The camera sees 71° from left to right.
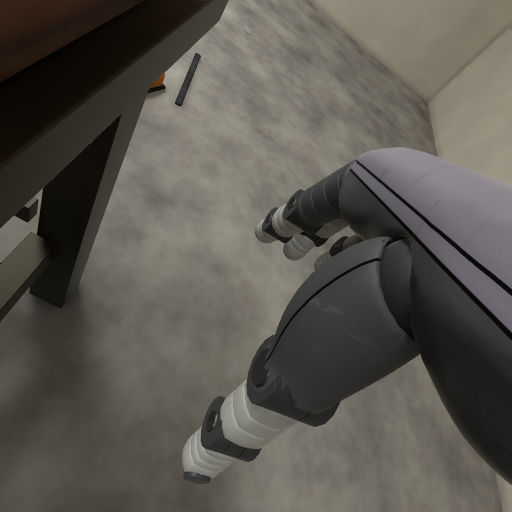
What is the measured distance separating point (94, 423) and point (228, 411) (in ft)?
2.724

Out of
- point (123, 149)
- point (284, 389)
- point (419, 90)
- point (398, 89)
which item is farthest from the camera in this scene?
point (419, 90)

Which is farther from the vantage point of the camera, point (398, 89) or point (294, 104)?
point (398, 89)

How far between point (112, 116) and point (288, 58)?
2.405 meters

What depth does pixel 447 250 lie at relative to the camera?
0.062 meters

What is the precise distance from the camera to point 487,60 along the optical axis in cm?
300.3

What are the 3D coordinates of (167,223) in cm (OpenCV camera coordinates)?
(-29.0, -10.6, 116.6)

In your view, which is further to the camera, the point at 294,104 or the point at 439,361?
the point at 294,104

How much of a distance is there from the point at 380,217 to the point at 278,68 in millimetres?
2376

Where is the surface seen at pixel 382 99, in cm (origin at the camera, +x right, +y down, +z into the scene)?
(102.7, -127.1, 289.3)

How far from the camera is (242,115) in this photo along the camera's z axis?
171.2 centimetres

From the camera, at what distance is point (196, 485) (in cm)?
83.6

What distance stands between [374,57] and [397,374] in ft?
10.255

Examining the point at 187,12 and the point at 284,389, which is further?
the point at 187,12

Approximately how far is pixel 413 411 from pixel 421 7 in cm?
328.4

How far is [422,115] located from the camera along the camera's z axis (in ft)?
10.663

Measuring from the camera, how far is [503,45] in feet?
9.554

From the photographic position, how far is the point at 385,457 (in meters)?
1.156

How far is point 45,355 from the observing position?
808 millimetres

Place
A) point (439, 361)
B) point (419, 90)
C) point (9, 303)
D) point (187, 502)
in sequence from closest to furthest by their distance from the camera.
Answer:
point (439, 361) → point (9, 303) → point (187, 502) → point (419, 90)

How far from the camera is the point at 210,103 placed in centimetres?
162.4

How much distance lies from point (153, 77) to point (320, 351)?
0.978 feet

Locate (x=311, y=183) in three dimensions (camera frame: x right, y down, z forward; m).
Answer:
(0.270, -0.352, 1.731)
